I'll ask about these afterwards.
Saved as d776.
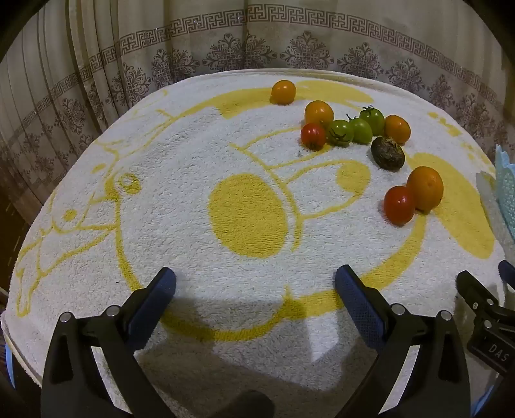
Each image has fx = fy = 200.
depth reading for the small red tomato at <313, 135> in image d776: 17.4 centimeters
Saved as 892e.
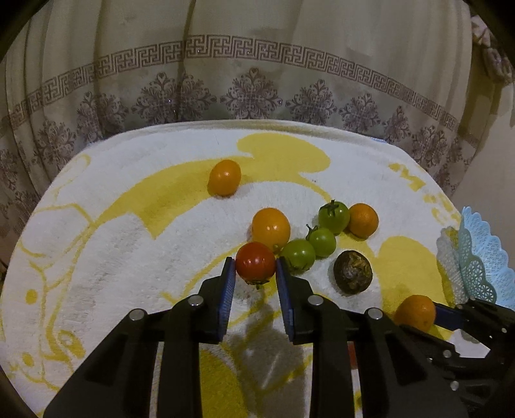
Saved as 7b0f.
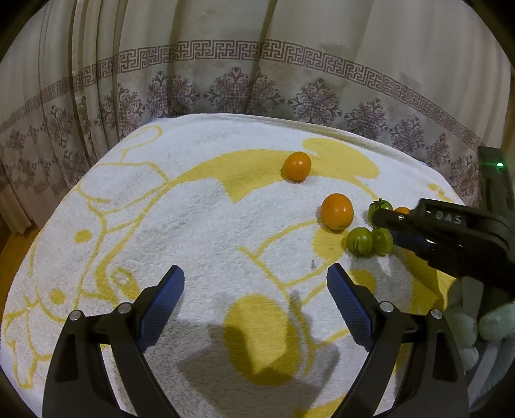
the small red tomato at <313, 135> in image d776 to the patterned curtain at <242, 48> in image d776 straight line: 40.6 centimeters
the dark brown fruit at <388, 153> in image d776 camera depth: 15.4 centimeters
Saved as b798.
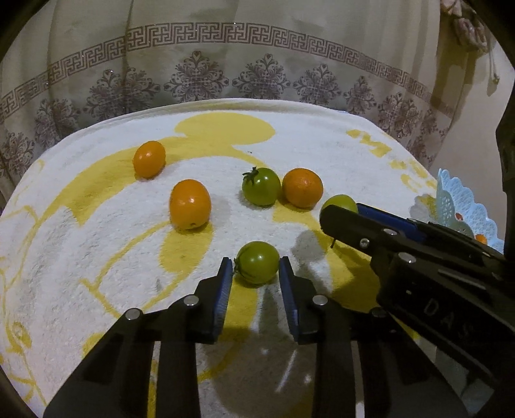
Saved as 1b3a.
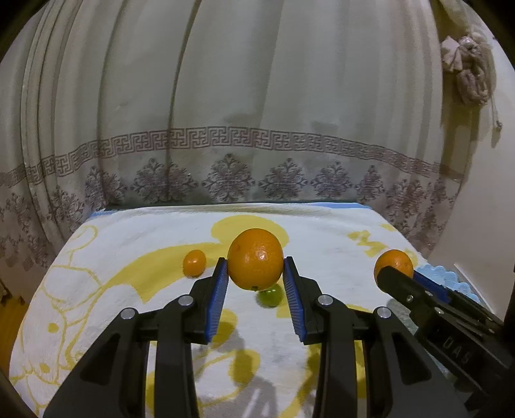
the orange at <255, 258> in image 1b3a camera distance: 10.8 centimeters
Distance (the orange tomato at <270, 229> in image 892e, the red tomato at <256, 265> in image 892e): 5.3 centimeters
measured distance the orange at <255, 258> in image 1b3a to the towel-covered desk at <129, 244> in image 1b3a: 31.7 centimeters
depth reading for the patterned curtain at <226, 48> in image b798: 30.4 centimeters
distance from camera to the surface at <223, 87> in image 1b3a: 38.2 centimeters
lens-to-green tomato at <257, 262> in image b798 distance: 11.7 centimeters
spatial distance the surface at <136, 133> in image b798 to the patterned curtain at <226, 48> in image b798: 25.6 centimeters
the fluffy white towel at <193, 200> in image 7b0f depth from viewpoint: 20.3 centimeters
